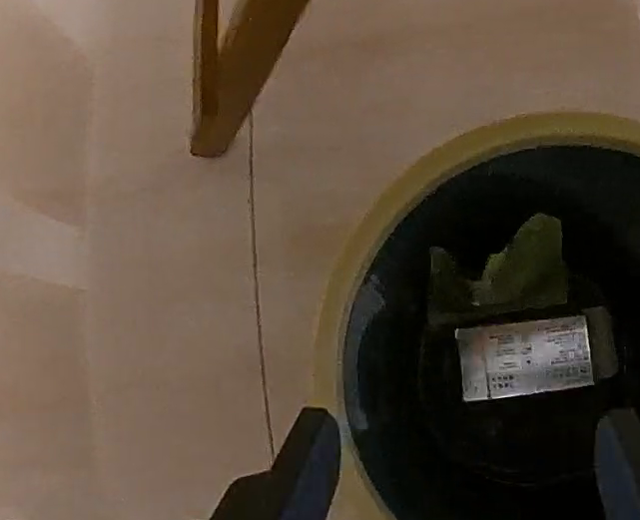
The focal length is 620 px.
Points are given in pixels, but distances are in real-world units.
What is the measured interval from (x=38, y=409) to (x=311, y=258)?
13.60 inches

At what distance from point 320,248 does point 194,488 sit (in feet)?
0.853

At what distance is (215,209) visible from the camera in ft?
1.928

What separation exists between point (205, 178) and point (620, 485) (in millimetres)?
542

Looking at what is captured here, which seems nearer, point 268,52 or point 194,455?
point 268,52

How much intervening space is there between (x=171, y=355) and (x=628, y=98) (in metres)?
0.505

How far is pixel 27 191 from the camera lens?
0.639 meters

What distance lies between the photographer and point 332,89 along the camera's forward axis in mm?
578

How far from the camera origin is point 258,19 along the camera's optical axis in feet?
1.163

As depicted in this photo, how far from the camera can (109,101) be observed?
0.630m

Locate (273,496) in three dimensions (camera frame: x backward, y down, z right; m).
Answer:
(-0.096, 0.039, -0.009)

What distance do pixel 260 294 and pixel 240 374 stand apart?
7.6 cm

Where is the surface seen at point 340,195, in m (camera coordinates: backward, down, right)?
(-0.563, -0.059, 0.019)

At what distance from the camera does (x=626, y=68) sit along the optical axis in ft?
1.713

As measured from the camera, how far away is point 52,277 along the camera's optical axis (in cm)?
61.8

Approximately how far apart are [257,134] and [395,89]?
140mm

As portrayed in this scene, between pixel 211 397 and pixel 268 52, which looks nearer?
pixel 268 52

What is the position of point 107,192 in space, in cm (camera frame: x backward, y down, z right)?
(-61.6, -6.9, -22.6)

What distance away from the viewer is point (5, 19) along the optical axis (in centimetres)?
68.9

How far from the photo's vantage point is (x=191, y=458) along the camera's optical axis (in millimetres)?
560

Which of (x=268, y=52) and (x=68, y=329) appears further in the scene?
(x=68, y=329)
